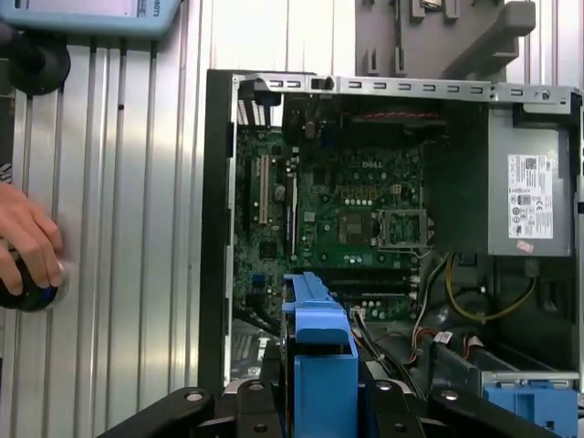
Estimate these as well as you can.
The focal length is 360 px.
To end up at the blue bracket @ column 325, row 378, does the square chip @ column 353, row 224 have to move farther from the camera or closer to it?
closer
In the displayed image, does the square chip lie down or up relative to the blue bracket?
up
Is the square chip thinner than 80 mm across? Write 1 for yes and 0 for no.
1
